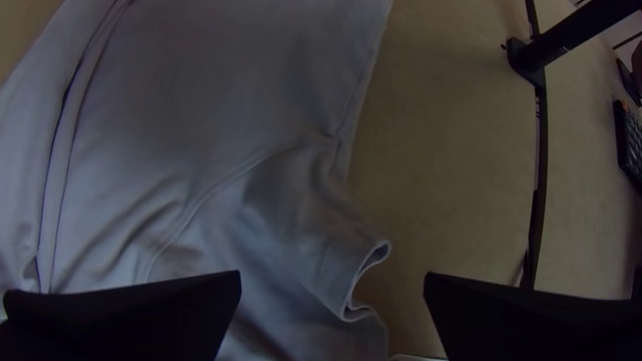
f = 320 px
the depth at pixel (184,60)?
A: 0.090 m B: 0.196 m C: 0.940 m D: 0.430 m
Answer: B
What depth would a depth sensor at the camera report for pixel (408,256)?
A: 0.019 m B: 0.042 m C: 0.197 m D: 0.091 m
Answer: C
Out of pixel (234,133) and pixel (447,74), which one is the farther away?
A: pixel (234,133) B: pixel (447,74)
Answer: B
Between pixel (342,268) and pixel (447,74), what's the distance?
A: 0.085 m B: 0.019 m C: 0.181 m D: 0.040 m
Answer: C
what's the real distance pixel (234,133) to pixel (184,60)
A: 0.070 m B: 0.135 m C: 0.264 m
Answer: A
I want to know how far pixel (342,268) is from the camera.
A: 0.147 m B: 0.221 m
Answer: A
